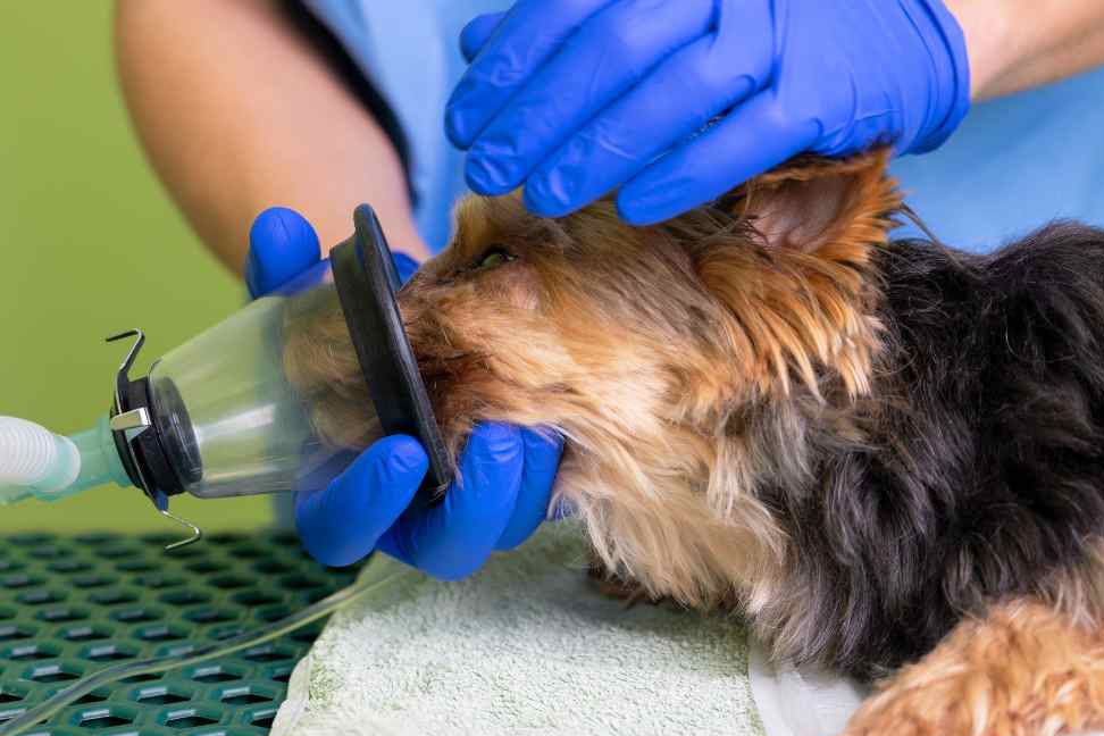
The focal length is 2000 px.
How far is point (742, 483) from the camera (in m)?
0.653
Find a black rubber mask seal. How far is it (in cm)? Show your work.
Position in the image: (386, 346)
Opposite edges: (356, 208), (435, 502)
Apparent size = sqrt((435 - 356)^2 + (502 - 208)^2) = 304 px
Real size: about 9.0 cm
Distance = focal length * real size / apparent size = 2000 * 9.0 / 304 = 59.2 cm
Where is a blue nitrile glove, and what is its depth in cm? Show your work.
Position in the image: (401, 461)
Opposite edges: (251, 226), (479, 565)
Apparent size = sqrt((479 - 251)^2 + (565 - 226)^2) = 409 px
Real size: about 13.7 cm
Distance = focal length * real size / apparent size = 2000 * 13.7 / 409 = 67.0 cm
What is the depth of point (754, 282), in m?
0.625
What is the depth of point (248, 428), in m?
0.624
